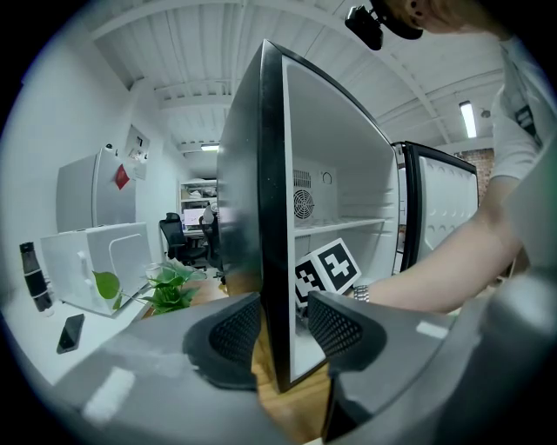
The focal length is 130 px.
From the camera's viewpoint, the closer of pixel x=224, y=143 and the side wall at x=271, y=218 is the side wall at x=271, y=218.
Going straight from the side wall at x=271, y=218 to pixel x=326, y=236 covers 0.39 m.
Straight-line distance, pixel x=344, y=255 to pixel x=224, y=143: 0.24 m.
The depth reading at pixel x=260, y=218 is 0.10 m.
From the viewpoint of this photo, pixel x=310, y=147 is 0.30 m away.
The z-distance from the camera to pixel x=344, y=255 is 0.17 m.
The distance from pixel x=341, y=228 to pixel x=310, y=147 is 0.23 m.
